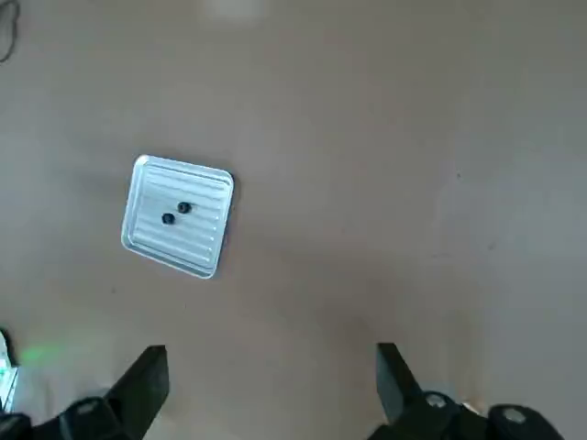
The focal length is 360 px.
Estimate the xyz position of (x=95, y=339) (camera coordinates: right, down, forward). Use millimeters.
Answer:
(-442, 263, 784)

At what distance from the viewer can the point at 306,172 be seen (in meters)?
0.571

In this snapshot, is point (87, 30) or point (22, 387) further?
point (22, 387)

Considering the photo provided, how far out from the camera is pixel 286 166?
1.929 ft

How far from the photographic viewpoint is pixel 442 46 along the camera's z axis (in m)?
0.487

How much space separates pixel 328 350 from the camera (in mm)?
543

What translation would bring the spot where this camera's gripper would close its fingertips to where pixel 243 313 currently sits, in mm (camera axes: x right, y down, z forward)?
(-80, 104, 459)

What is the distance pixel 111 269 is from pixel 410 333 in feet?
2.054

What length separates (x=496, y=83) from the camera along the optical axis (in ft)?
1.495

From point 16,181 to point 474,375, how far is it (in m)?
1.146

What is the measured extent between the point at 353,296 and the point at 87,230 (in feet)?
2.084

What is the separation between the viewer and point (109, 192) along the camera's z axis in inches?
30.75

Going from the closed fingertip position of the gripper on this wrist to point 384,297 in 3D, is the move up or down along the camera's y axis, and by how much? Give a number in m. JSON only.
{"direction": "down", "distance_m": 0.054}

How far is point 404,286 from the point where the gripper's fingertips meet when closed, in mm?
380

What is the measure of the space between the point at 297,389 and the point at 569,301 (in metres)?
0.392

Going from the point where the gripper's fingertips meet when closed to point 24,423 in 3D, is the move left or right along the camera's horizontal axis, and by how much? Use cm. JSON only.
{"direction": "left", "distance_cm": 7.2}

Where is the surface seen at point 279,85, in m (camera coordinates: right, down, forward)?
(-0.026, -0.230, 0.600)

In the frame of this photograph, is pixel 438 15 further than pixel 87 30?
No

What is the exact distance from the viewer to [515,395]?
43.3cm

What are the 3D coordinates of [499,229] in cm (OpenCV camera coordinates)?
(26.0, 1.0, 44.8)

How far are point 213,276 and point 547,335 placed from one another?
504 millimetres

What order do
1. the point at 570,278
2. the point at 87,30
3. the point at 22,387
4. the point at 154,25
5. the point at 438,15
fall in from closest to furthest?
the point at 570,278
the point at 438,15
the point at 154,25
the point at 87,30
the point at 22,387

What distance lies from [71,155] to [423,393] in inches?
37.93

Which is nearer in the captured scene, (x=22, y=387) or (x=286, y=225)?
(x=286, y=225)

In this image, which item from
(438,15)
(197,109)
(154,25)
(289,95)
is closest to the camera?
(438,15)

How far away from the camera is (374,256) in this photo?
20.39 inches

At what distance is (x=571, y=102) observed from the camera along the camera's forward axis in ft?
1.377
